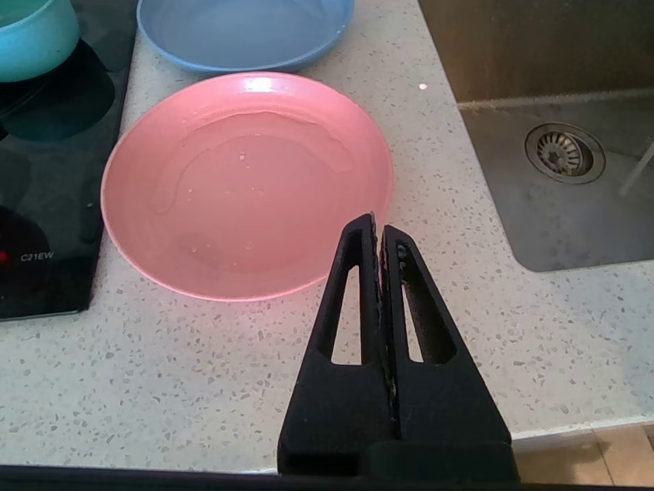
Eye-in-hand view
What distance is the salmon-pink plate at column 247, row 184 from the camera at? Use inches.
13 in

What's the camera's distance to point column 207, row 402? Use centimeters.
25 cm

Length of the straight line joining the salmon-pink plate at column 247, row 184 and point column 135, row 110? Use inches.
5 in

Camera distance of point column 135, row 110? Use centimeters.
38 cm

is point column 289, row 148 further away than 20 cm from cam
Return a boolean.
true

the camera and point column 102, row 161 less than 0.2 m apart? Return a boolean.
false

